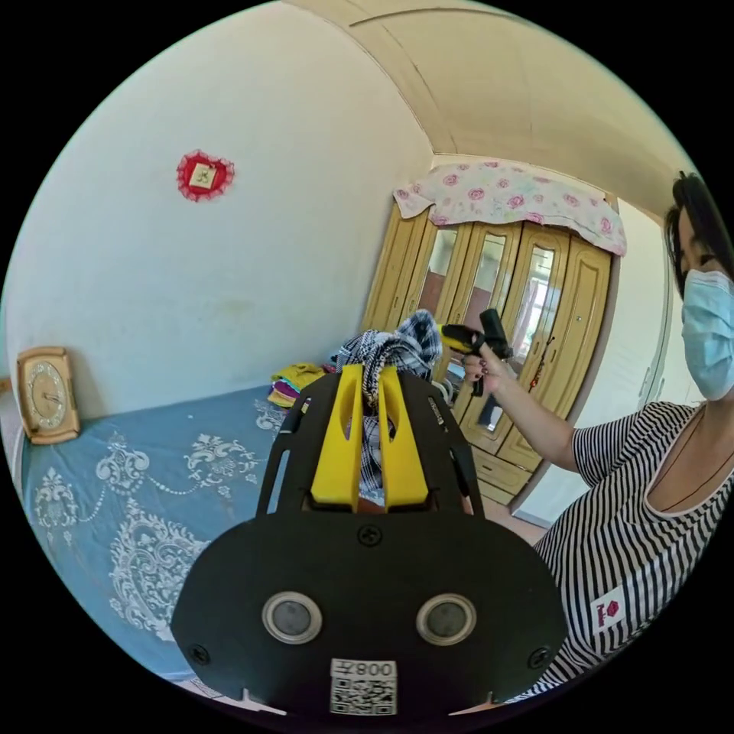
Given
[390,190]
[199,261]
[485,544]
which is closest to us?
[485,544]

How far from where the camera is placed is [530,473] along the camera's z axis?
1354mm

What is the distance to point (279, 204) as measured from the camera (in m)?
0.832

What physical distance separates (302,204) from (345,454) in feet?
4.362

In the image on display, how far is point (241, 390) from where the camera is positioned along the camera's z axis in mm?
1090

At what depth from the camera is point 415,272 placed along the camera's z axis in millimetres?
1476

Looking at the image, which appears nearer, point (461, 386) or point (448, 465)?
point (448, 465)

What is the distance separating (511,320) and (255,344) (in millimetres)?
1604

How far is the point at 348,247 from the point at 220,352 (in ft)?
3.475

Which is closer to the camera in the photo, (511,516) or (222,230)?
(222,230)

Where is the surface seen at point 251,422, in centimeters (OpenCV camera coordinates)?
(-54.2, 22.6, 89.4)

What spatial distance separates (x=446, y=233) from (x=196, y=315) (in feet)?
5.473

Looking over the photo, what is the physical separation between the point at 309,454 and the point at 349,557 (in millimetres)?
40

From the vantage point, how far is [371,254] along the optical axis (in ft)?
5.118

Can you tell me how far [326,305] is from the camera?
4.610 ft

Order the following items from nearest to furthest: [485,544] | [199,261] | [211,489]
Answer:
1. [485,544]
2. [211,489]
3. [199,261]

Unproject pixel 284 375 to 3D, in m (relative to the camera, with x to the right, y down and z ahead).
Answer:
(-0.427, 0.011, 1.029)

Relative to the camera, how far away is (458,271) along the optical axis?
133.6cm

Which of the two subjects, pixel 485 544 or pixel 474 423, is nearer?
pixel 485 544

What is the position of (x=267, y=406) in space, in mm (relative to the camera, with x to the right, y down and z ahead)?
(-534, 173, 1055)

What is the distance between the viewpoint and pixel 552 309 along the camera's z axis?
3.529ft

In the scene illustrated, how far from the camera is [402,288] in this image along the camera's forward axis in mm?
1551

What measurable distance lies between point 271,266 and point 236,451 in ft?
2.938
